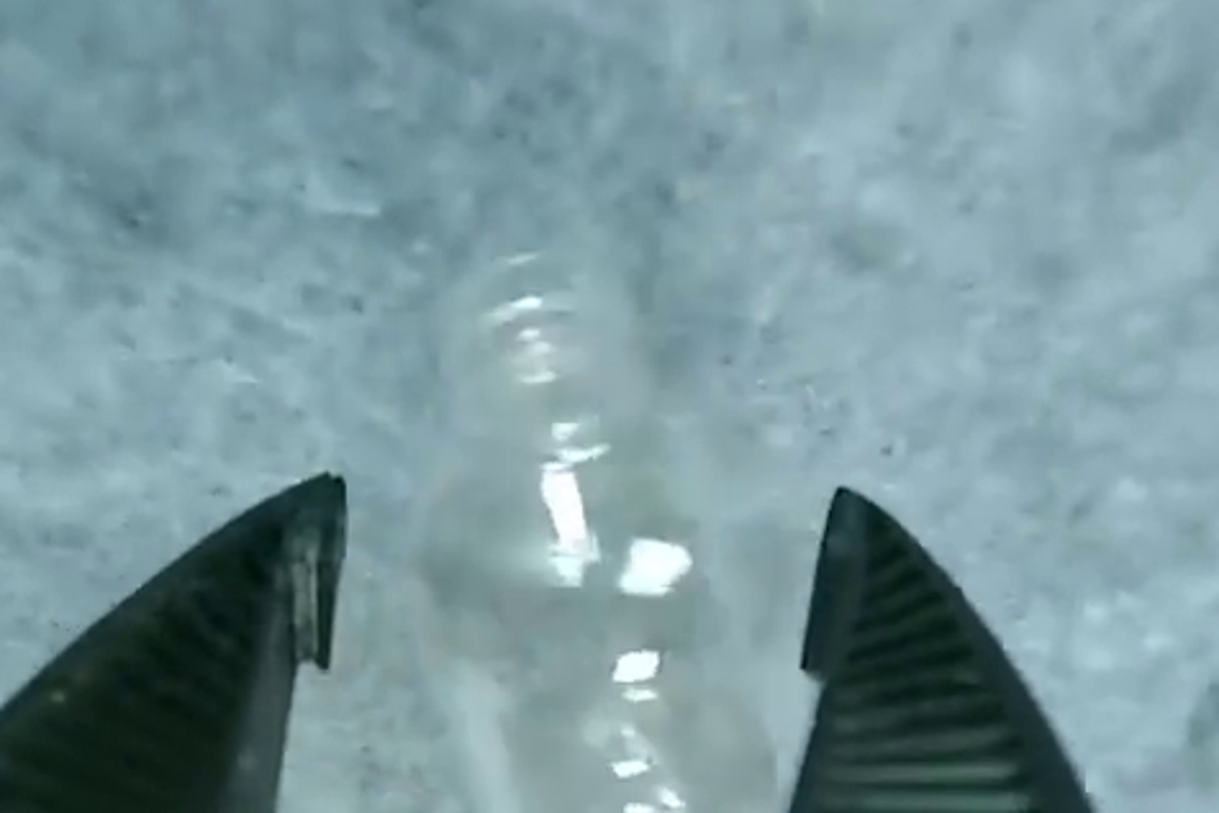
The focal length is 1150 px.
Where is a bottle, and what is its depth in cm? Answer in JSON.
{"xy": [591, 673], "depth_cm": 16.0}
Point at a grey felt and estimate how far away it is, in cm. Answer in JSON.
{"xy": [96, 50], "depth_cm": 12.3}
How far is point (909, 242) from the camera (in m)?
0.126
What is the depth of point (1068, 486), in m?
0.139
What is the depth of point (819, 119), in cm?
12.1
